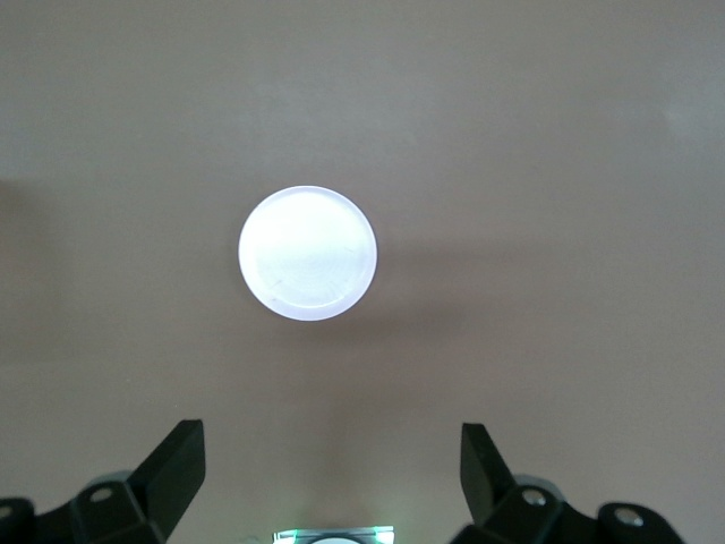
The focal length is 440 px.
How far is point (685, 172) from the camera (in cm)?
60.0
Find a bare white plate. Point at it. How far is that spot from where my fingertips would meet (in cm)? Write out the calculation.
Where the fingertips would meet: at (336, 433), depth ≈ 16.4 cm
Bare white plate: at (307, 253), depth ≈ 60.5 cm
Ahead = object depth - fingertip depth = 60.5 - 16.4 = 44.1 cm
Right of the fingertips ≈ -6.9 cm
Down from the fingertips ≈ -8.8 cm
Distance = √(ahead² + right² + down²) = √(44.1² + (-6.9)² + (-8.8)²) = 45.5 cm
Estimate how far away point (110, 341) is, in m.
0.628
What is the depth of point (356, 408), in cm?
66.2
